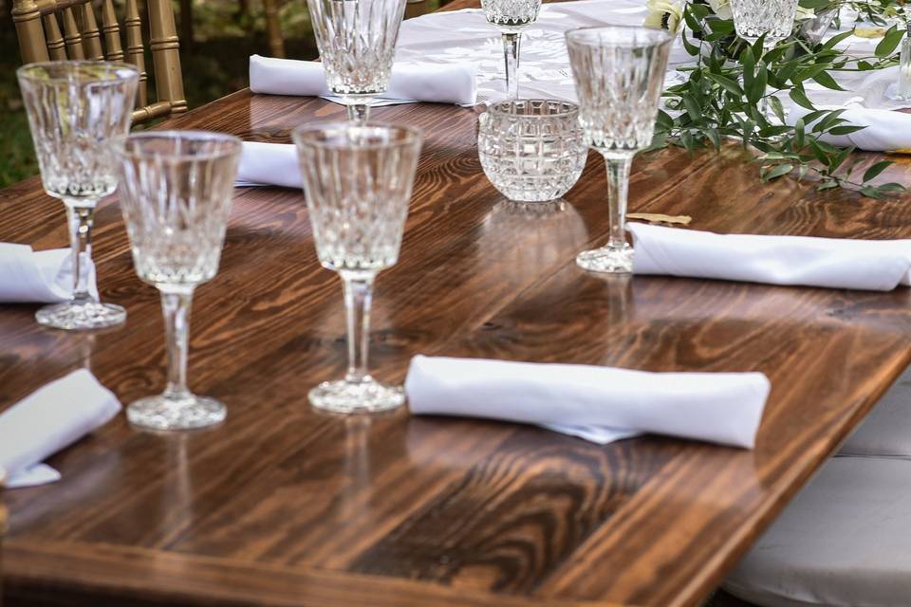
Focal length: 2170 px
**Question:** From this vantage point, how far off is the wine glass base @ column 176, row 413 in meters?
**Answer:** 1.40

**Question:** From this vantage point, how far off is the glass water goblet @ column 176, row 248 in meters?
**Answer:** 1.37

**Question:** From this vantage point, how far off is the crystal tumbler @ column 531, row 148 in meters?
**Answer:** 1.88

**Question:** From this vantage point, how far off is the spot at pixel column 752, row 454 in meters?
**Answer:** 1.36

**Question:** From this vantage point, how far off is the wine glass stem @ column 176, row 338 in meters?
**Answer:** 1.39

**Question:** From this vantage point, how far off is the folded white napkin @ column 593, row 398 in meters?
**Answer:** 1.39

